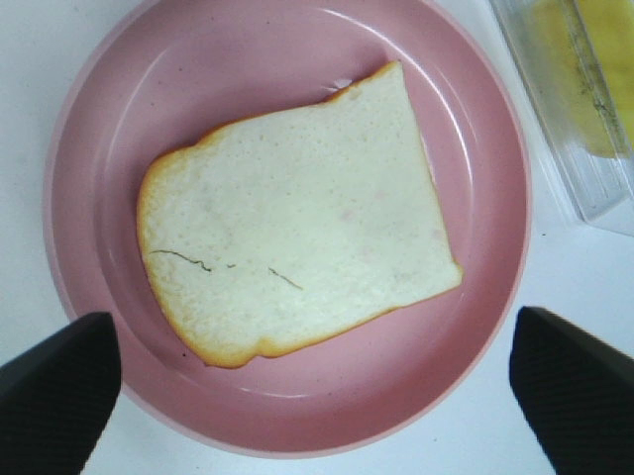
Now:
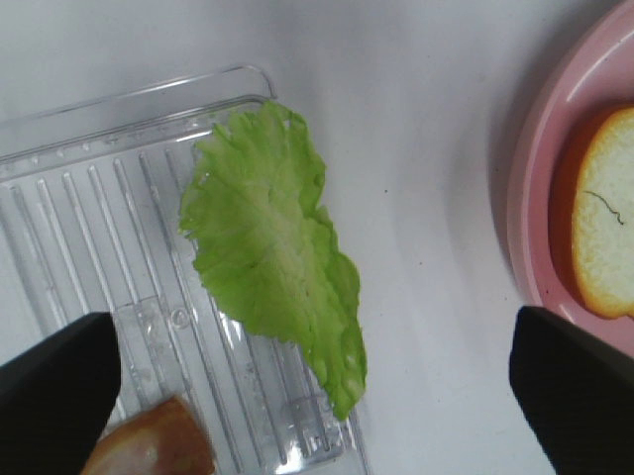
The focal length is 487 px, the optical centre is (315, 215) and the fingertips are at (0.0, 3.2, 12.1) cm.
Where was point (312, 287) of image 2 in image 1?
out of view
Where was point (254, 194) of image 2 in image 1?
out of view
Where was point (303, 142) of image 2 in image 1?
out of view
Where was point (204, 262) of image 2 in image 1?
out of view
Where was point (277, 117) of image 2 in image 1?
out of view
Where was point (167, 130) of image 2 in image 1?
out of view
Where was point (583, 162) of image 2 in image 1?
[138, 224]
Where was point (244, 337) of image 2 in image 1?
out of view
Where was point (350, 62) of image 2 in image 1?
out of view
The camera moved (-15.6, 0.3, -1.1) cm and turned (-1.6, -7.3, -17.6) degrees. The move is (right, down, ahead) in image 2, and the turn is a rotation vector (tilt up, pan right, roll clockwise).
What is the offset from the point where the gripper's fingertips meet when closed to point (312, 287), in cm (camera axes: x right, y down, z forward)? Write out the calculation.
Match in image 1: out of view, so can't triangulate
Depth by eye ≈ 17.8 cm
Right of the camera = (x - centre x) · depth / focal length = (312 - 315) · 17.8 / 487 = -0.1 cm
Down from the camera = (y - centre y) · depth / focal length = (287 - 215) · 17.8 / 487 = 2.6 cm
From the fingertips = (right, down, depth) - fingertips = (-0.1, 2.6, 17.8) - (0.0, 3.2, 12.1) = (-0.1, -0.6, 5.7) cm
Between the fingers? no
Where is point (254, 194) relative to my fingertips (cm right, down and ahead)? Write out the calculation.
Match in image 1: out of view, so can't triangulate
Depth by eye ≈ 19.5 cm
Right of the camera = (x - centre x) · depth / focal length = (254 - 315) · 19.5 / 487 = -2.4 cm
Down from the camera = (y - centre y) · depth / focal length = (194 - 215) · 19.5 / 487 = -0.8 cm
From the fingertips = (right, down, depth) - fingertips = (-2.4, -0.8, 19.5) - (0.0, 3.2, 12.1) = (-2.4, -4.0, 7.4) cm
Between the fingers? no
